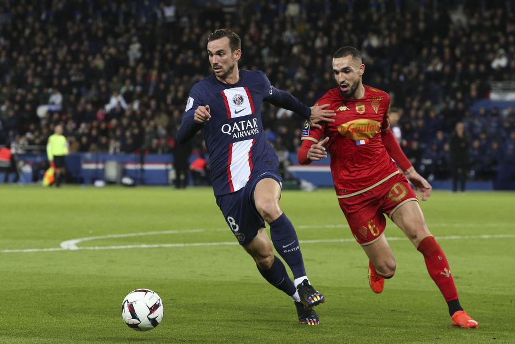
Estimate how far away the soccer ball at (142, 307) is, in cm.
1210.2
